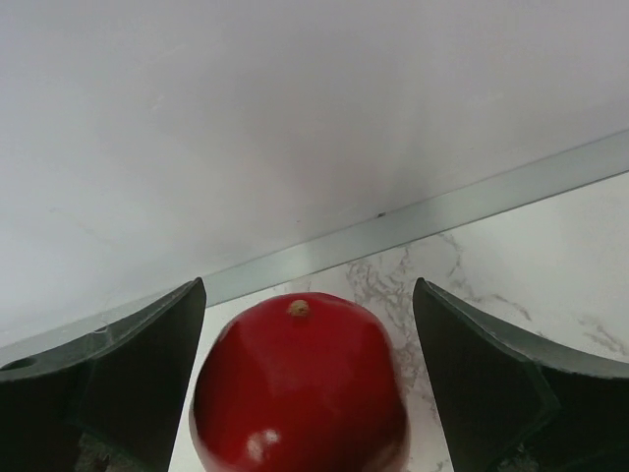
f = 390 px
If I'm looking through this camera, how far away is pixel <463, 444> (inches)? Maybe 4.0 inches.
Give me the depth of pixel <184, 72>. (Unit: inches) About 4.1 inches.
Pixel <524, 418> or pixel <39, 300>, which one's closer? Pixel <524, 418> sits closer.
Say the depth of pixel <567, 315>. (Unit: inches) 6.0 inches from the camera.
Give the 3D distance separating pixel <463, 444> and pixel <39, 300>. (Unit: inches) Just about 8.8 inches.
